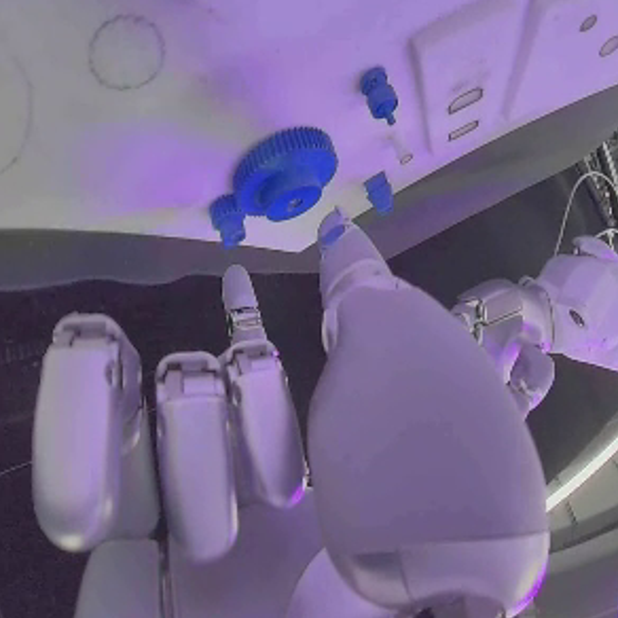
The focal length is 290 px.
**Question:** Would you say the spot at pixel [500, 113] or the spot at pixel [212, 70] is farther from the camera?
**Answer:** That would be the spot at pixel [500, 113].

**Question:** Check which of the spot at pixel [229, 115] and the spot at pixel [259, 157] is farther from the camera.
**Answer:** The spot at pixel [259, 157], by depth.

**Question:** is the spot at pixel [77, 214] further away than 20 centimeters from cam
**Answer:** no

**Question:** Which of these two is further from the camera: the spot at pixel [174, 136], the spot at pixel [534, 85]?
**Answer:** The spot at pixel [534, 85] is the farther one.

